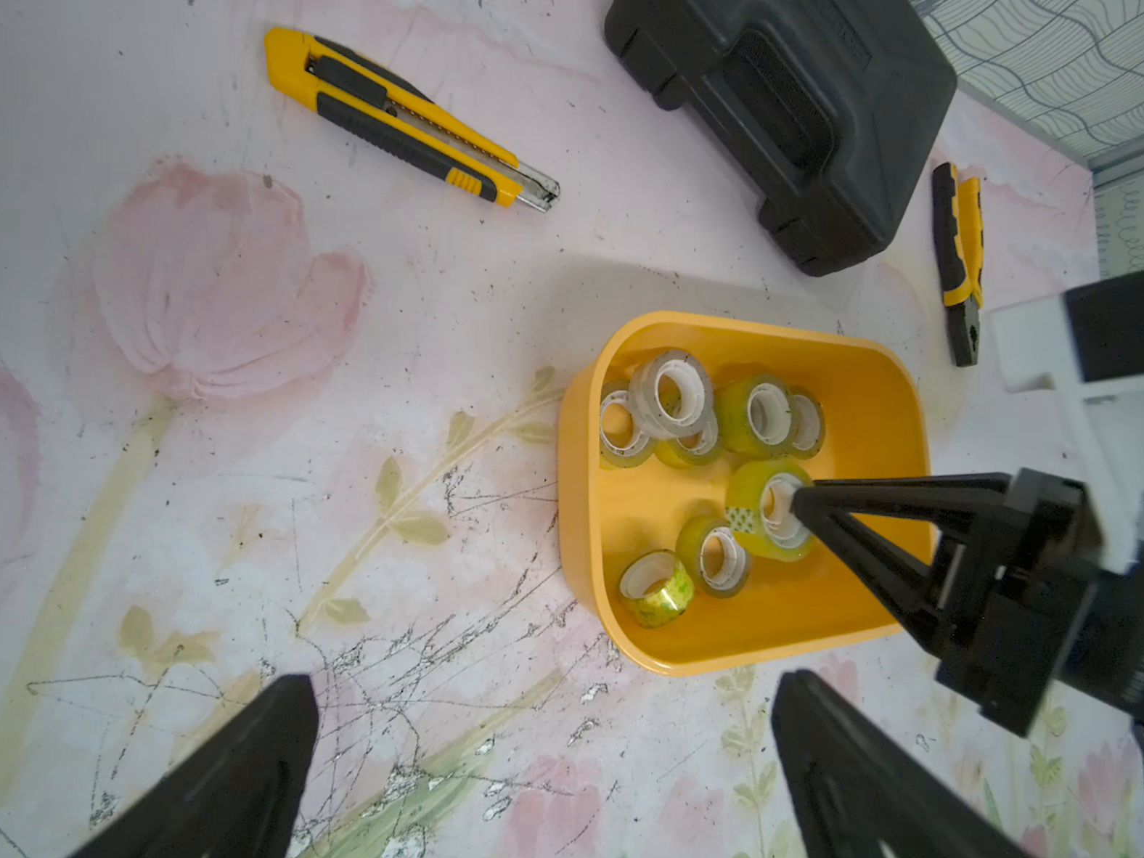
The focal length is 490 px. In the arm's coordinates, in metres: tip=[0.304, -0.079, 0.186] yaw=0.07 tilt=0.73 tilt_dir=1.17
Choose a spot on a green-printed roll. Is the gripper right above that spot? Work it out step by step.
Green-printed roll: at (765, 482)
Where the gripper would land: (423, 587)
Gap right in the picture ≈ 0.195 m
Gap up in the picture ≈ 0.051 m
Picture right, in the arm's axes = (cos(yaw), sin(yaw)) = (cos(0.07), sin(0.07)) = (0.998, 0.070)
Picture up, in the arm's axes = (-sin(yaw), cos(yaw)) = (-0.070, 0.998)
Move = gap right · picture right + gap up · picture up = 0.195 · (0.998, 0.070) + 0.051 · (-0.070, 0.998) = (0.191, 0.065) m
Goal = tip + move = (0.304, -0.079) + (0.191, 0.065) = (0.495, -0.014) m
Length of the move = √(0.191² + 0.065²) = 0.202 m
Lined up (within 0.02 m)? 0.202 ≥ 0.02, so no
